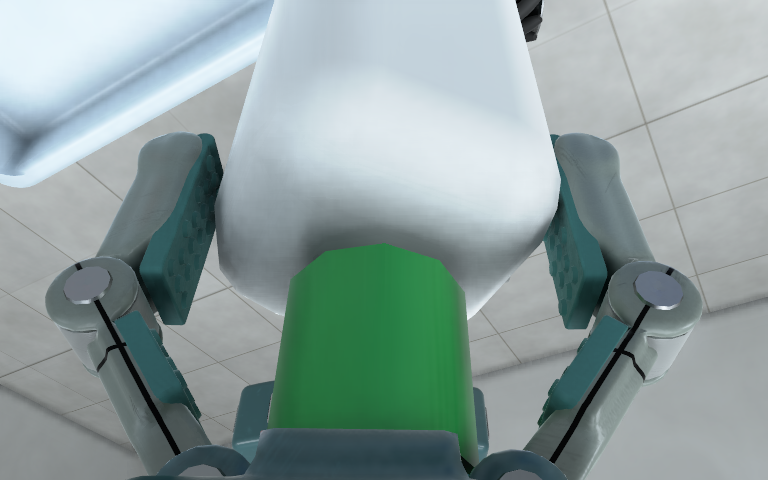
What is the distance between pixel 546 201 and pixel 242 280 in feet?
0.171

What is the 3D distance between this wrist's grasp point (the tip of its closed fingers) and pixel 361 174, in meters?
0.032

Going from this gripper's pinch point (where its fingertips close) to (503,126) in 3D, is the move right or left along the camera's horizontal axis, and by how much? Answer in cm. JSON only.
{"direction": "right", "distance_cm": 1.9}

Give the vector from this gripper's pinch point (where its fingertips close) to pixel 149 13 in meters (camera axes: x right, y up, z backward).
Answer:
(-0.160, 0.144, -0.311)

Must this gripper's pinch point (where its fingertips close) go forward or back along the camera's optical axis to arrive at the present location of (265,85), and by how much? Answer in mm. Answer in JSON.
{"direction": "back", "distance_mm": 26}

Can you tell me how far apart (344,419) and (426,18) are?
0.069m

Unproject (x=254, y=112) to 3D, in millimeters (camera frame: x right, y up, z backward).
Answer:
(-20, 19, -94)

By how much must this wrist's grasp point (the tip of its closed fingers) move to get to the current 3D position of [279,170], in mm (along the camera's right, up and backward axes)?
(-14, -2, 29)

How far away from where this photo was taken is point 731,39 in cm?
123.1

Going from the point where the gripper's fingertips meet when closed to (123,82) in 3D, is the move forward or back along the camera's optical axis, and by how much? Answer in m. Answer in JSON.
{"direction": "forward", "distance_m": 0.350}

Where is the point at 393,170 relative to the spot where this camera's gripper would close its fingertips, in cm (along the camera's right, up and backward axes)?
(0.3, -0.2, 3.1)

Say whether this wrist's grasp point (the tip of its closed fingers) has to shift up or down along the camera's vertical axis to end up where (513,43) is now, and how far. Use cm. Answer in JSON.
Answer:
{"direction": "up", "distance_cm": 2.4}

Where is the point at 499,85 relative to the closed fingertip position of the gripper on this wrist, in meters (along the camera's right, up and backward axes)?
(0.020, 0.013, 0.018)

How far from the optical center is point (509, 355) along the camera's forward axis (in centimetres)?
207.6

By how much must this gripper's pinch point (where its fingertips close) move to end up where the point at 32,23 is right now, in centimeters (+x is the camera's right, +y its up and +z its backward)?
(-24.5, 13.9, -31.8)

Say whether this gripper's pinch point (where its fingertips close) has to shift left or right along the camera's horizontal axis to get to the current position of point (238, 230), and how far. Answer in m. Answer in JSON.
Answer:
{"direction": "left", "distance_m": 0.023}

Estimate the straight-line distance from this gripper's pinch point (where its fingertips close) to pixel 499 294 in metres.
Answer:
1.760

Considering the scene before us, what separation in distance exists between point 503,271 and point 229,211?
0.046m

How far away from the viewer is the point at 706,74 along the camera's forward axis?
4.231ft

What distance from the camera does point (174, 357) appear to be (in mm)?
2119
